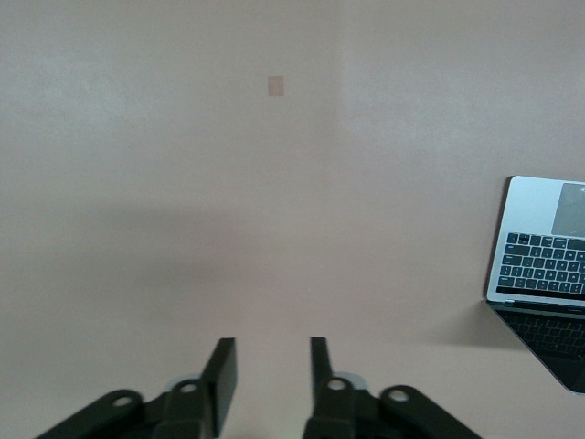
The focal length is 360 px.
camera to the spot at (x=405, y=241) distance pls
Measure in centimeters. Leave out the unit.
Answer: 58.2
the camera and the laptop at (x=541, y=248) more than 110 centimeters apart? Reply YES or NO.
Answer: NO
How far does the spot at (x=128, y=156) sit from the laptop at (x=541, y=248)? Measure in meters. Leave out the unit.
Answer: 0.687
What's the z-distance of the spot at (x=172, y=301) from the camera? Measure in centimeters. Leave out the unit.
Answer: 60.9
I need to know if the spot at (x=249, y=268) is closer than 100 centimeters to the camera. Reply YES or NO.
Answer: YES
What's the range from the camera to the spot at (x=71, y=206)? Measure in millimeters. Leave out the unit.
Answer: 581
